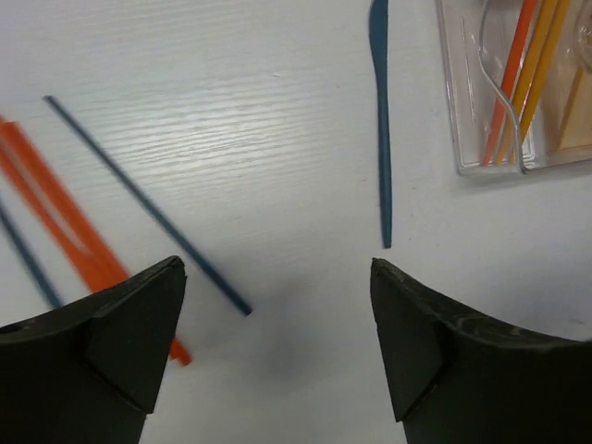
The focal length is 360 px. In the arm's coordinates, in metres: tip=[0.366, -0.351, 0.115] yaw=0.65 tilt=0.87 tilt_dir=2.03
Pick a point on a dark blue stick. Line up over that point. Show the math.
Dark blue stick: pixel (144, 201)
Going straight down, the gripper lands at: (251, 244)
Error right in the picture ≈ -0.069 m
Error up in the picture ≈ 0.030 m
Picture right, in the arm's axes = (cos(yaw), sin(yaw)) = (cos(0.65), sin(0.65)) = (0.796, 0.605)
Picture up, in the arm's axes = (-sin(yaw), cos(yaw)) = (-0.605, 0.796)
Move = error right * picture right + error up * picture up = -0.069 * (0.796, 0.605) + 0.030 * (-0.605, 0.796) = (-0.073, -0.018) m
New position = tip + move = (0.366, -0.351) + (-0.073, -0.018) = (0.293, -0.369) m
Length of the move = sqrt((-0.073)^2 + (-0.018)^2) = 0.075 m
Lined up already (within 0.02 m)? 0.075 >= 0.02, so no
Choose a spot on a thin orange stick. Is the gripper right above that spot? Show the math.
Thin orange stick: pixel (516, 59)
Going straight down, the gripper lands at: (251, 244)
Error right in the picture ≈ 0.172 m
Error up in the picture ≈ 0.123 m
Picture right, in the arm's axes = (cos(yaw), sin(yaw)) = (cos(0.65), sin(0.65)) = (0.796, 0.605)
Picture up, in the arm's axes = (-sin(yaw), cos(yaw)) = (-0.605, 0.796)
Move = error right * picture right + error up * picture up = 0.172 * (0.796, 0.605) + 0.123 * (-0.605, 0.796) = (0.062, 0.202) m
New position = tip + move = (0.366, -0.351) + (0.062, 0.202) = (0.428, -0.149) m
Length of the move = sqrt(0.062^2 + 0.202^2) = 0.211 m
Lined up (within 0.02 m)? 0.211 >= 0.02, so no
